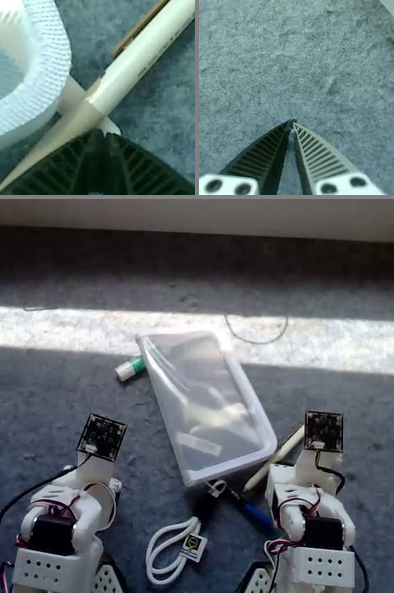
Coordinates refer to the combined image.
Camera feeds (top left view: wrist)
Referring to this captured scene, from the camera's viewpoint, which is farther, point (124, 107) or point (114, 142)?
point (124, 107)

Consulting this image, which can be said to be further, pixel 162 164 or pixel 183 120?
pixel 183 120

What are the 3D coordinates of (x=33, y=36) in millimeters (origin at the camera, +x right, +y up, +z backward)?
(-20, 19, -123)

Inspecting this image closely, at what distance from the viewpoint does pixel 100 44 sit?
0.473 feet

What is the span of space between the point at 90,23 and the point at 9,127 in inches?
2.10

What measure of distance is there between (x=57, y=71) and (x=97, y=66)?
0.028 m

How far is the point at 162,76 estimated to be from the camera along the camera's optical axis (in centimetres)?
14.0

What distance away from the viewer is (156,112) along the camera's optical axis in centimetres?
13.9

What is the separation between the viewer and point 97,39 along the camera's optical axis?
0.474 ft

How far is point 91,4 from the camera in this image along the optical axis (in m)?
0.146

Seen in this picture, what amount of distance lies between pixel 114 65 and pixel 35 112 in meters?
0.033

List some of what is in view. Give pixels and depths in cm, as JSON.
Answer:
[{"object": "cream pen", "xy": [143, 44], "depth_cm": 13.1}]

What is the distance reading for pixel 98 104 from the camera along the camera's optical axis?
12.6 centimetres

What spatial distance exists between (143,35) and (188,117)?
0.110ft

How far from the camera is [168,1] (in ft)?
0.462

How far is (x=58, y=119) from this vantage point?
0.460ft

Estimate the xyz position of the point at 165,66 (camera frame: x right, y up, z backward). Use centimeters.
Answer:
(2.5, 1.1, -14.1)
